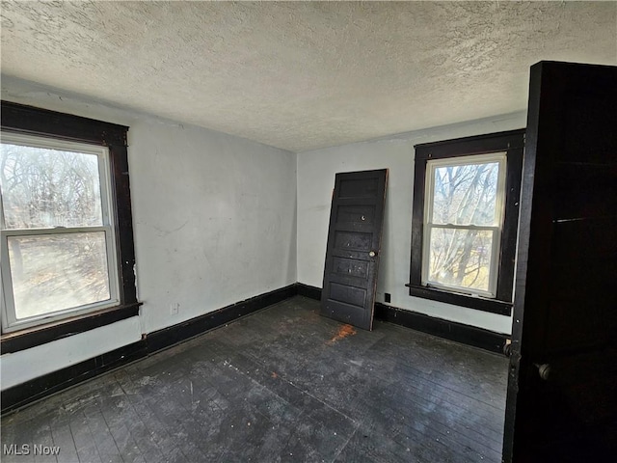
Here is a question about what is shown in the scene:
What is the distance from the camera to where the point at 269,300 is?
3.78 m

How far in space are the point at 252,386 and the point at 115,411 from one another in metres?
0.97

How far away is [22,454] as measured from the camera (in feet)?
4.89

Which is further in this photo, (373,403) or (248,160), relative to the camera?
(248,160)

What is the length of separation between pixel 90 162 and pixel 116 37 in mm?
1315

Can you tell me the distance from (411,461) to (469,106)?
8.73ft

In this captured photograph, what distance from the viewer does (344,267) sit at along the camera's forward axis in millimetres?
3455

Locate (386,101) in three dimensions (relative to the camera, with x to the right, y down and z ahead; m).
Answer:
(0.65, -1.08, 2.08)

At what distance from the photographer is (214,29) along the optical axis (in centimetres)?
122

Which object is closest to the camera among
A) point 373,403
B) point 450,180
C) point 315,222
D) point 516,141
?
point 373,403

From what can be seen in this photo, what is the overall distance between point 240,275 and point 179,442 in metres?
1.96

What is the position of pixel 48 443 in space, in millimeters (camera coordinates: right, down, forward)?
(-1626, 1325, 1567)

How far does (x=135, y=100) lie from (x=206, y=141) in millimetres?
849

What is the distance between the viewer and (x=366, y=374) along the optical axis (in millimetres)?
2254

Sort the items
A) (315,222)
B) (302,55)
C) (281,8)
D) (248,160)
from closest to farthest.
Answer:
(281,8) < (302,55) < (248,160) < (315,222)

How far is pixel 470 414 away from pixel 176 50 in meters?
3.04

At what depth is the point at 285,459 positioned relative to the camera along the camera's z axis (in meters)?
1.48

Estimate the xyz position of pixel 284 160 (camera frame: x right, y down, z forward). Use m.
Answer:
(-0.37, -1.10, 3.90)

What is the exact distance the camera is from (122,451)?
4.97ft

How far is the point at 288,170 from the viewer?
3.98 m

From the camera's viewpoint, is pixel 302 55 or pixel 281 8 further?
pixel 302 55

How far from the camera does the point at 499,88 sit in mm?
1846

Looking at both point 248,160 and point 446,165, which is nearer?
point 446,165
